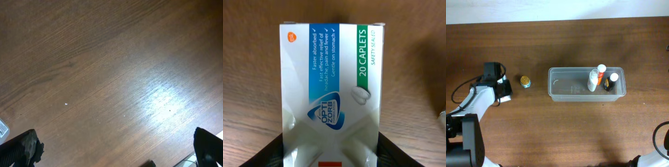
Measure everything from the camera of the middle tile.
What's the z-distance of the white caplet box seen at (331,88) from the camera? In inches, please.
2.8 in
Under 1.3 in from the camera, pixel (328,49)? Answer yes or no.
no
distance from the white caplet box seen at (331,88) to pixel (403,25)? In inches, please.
3.4 in
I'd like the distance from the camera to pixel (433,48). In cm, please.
12.0 cm
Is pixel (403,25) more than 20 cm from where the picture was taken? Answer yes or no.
no
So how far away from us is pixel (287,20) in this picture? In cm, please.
11.5 cm
